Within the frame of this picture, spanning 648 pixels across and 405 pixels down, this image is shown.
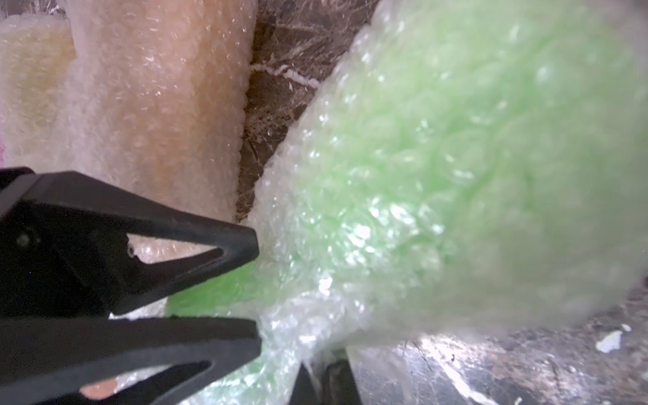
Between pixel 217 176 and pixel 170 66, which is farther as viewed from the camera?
pixel 217 176

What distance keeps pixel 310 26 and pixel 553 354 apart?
209 millimetres

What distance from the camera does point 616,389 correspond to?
12.2cm

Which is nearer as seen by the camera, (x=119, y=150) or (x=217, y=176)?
(x=119, y=150)

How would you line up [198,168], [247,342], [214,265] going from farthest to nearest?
1. [198,168]
2. [214,265]
3. [247,342]

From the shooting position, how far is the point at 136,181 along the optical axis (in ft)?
0.478

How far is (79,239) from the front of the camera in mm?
107

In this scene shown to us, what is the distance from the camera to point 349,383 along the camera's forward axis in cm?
7.5

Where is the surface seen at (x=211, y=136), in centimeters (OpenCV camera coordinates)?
(-6.5, -3.6, 16.2)

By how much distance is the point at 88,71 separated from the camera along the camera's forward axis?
5.48 inches

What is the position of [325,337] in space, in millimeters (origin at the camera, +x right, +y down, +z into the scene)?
(1, 42, 96)

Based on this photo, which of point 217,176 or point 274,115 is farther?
point 274,115

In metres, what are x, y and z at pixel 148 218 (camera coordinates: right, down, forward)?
(-0.067, 0.005, 0.107)

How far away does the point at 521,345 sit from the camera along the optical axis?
0.137 meters

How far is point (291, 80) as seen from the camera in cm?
18.5

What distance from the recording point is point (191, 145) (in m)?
0.153

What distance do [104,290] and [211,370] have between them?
0.068 metres

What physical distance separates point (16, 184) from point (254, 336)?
0.336ft

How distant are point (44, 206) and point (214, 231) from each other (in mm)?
56

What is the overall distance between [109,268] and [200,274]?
0.035 metres

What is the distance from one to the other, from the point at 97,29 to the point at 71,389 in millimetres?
143

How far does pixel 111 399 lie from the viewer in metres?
0.096

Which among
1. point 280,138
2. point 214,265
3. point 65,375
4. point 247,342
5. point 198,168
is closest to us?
point 65,375
